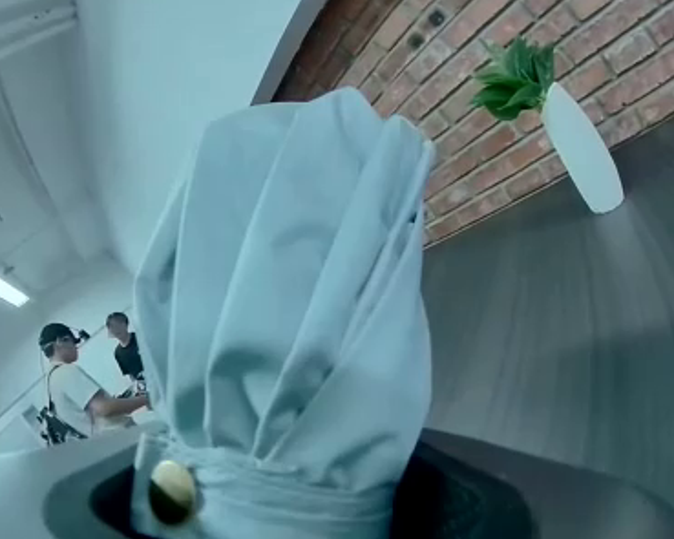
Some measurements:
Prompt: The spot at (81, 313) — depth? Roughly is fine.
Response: about 2.9 meters

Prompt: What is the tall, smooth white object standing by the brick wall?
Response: A vase holding green leaves

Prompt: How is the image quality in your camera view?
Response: The picture is somewhat soft, with a cool bluish-green tint.

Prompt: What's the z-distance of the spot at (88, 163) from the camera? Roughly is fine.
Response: about 1.9 meters

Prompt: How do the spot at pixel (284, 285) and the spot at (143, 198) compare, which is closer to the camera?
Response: the spot at pixel (284, 285)

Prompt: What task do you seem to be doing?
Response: Handling a bundled piece of fabric

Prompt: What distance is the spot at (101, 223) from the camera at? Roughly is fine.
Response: about 2.9 meters

